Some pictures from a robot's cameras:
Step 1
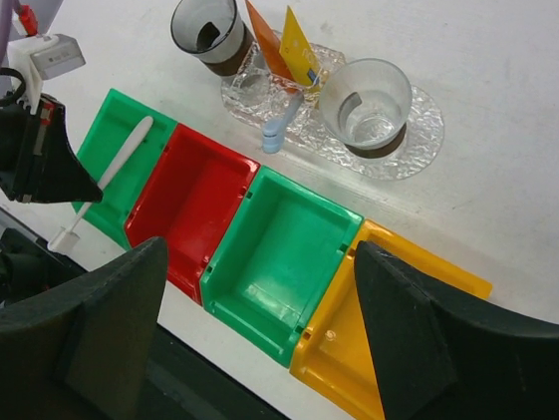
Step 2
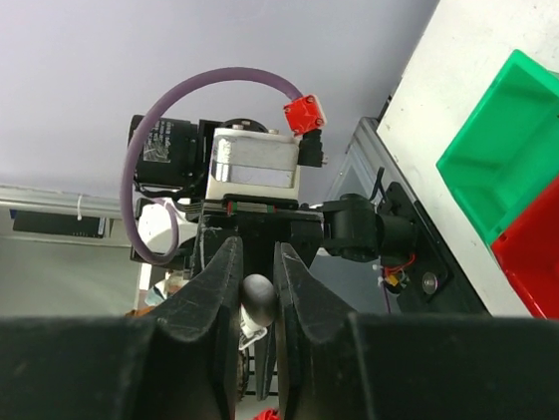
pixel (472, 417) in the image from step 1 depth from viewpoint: 0.07 m
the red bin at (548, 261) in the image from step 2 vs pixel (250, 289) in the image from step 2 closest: pixel (250, 289) in the image from step 2
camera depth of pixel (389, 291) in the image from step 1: 0.11 m
